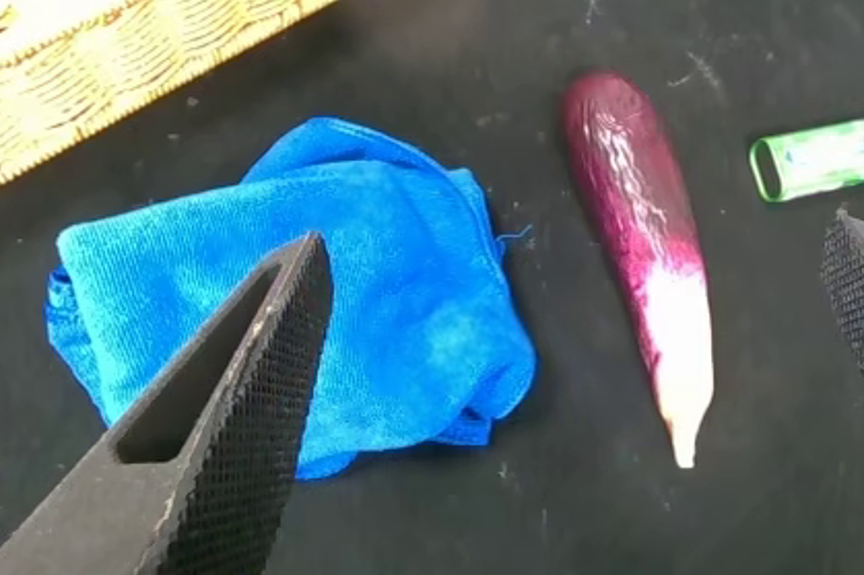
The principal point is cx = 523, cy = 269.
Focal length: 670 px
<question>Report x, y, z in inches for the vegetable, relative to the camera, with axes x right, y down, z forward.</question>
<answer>(1.6, -1.9, 11.0)</answer>
